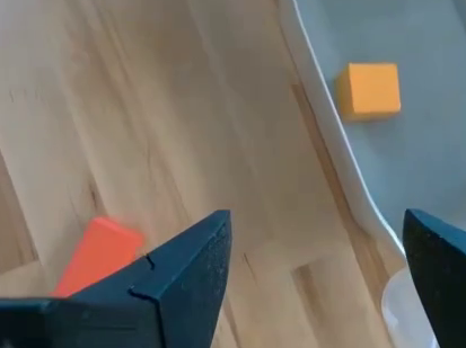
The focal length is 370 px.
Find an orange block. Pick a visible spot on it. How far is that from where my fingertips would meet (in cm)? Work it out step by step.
Where the fingertips would meet: pixel (321, 224), depth ≈ 10.9 cm
Orange block: pixel (366, 83), depth ≈ 21.9 cm
Forward = object depth - fingertip depth = 21.9 - 10.9 = 11.0 cm
Right of the fingertips ≈ 3.7 cm
Down from the fingertips ≈ -6.6 cm
Total distance = √(forward² + right² + down²) = √(11.0² + 3.7² + (-6.6)²) = 13.4 cm
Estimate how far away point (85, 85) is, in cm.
22.6
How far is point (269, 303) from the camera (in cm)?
23.2
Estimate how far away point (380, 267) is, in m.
0.24
